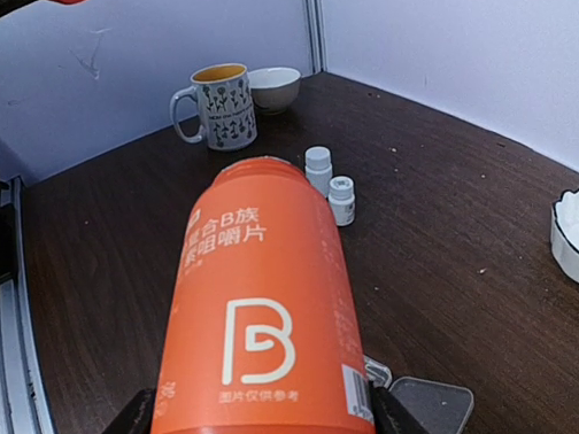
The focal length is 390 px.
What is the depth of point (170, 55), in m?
0.733
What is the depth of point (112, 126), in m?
0.730
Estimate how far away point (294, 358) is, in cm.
7.2
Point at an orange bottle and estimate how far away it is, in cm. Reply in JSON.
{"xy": [263, 392], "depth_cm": 6.5}
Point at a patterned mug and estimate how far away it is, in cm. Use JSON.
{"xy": [219, 91], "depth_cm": 54.2}
